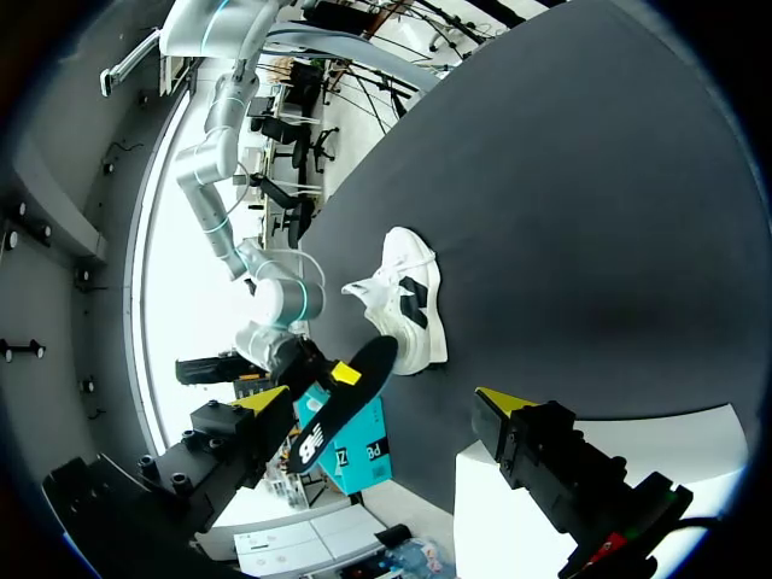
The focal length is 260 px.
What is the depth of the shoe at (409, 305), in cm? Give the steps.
Physical size ≈ 22.3 cm
Opposite edges: (382, 263), (445, 361)
Size in pixels = √((445 − 382)² + (361 − 263)²) = 117 px
Depth = focal length × physical size / size in pixels = 260 × 22.3 / 117 = 49.6 cm
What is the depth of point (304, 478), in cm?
304.1
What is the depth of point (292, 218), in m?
2.370
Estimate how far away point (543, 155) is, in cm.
27.4
